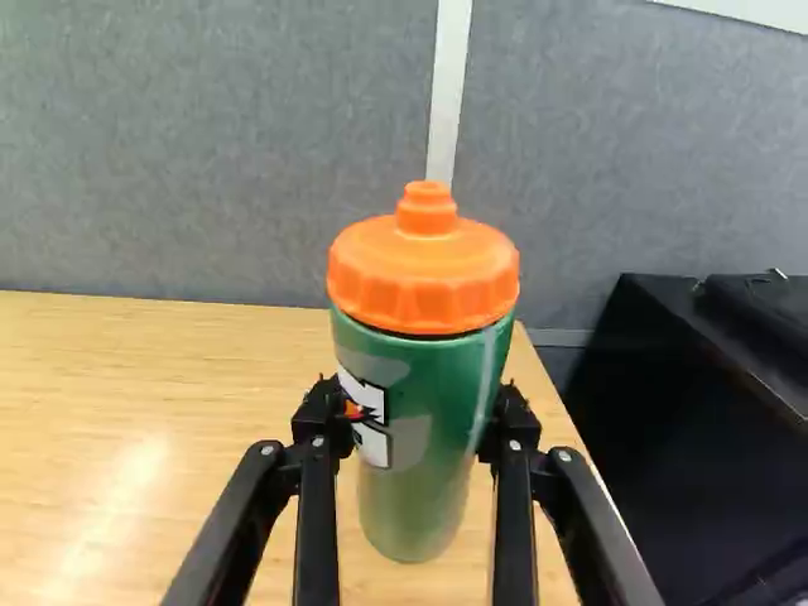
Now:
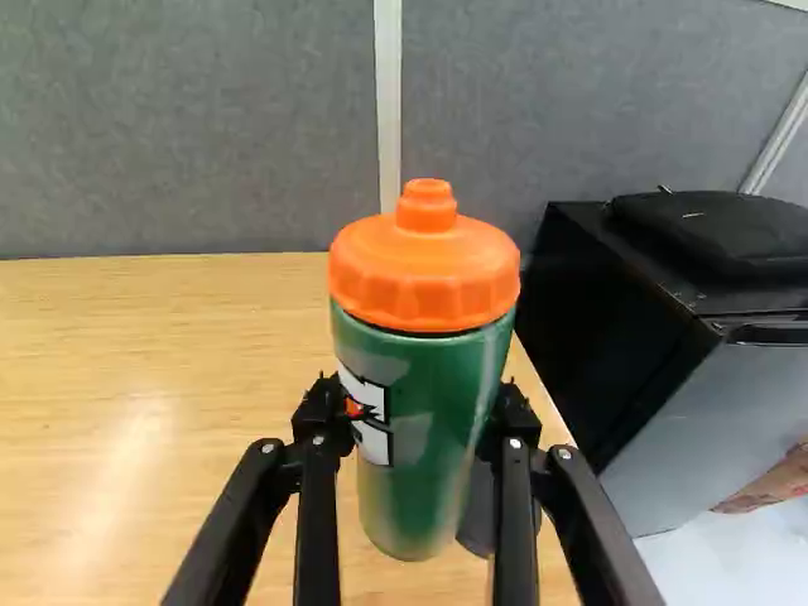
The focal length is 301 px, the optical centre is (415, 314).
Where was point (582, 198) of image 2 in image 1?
[661, 271]
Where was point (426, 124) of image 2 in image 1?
[482, 180]
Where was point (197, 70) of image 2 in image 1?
[234, 111]
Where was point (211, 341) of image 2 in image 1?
[197, 429]
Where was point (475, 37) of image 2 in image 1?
[550, 87]
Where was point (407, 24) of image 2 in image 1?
[472, 71]
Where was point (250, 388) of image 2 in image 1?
hidden
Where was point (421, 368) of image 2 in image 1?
moved
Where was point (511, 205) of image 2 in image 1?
[574, 273]
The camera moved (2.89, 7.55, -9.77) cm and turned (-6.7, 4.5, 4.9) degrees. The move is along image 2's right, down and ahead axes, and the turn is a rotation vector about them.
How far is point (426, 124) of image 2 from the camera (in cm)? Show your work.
Match in image 1: (482, 180)
Lens distortion: small
Corrected for the turn = (482, 180) rotated by (6.7, -4.5, -4.9) degrees = (447, 133)
Parallax in x = 447 - 426 = 21 px
Pixels from centre = 447 - 415 = 32 px
Depth = (focal length × move right - pixels from centre × move ahead) / parallax = (301 × 2.89 - 32 × (-9.77)) / 21 = (869.89 - (-312.64)) / 21 = 1182.53 / 21 = 56.3 cm
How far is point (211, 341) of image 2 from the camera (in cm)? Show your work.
Match in image 1: (197, 429)
Lens distortion: small
Corrected for the turn = (197, 429) rotated by (6.7, -4.5, -4.9) degrees = (179, 415)
Parallax in y = 415 - 341 = 74 px
Pixels from centre = 415 - 314 = 101 px
Depth = (focal length × move down - pixels from centre × move ahead) / parallax = (301 × 7.55 - 101 × (-9.77)) / 74 = (2272.55 - (-986.77)) / 74 = 3259.32 / 74 = 44.0 cm
